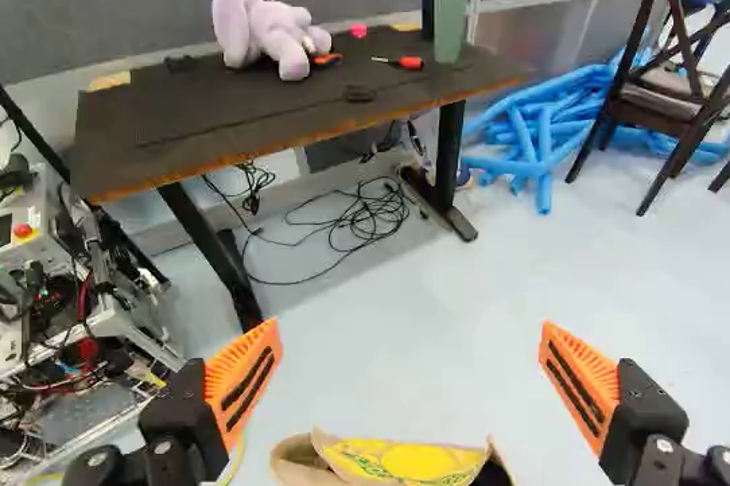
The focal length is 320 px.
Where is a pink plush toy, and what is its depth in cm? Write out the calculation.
Position in the image: (253, 23)
Opposite edges: (246, 65), (280, 3)
Size in the image = √((280 - 246)² + (65 - 3)²) = 71 px
True size ≈ 15.6 cm
Distance = focal length · true size / size in the image = 320 · 15.6 / 71 = 70.3 cm
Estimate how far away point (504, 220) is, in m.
1.445
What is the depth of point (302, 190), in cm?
147.4
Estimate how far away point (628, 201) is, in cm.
154.1
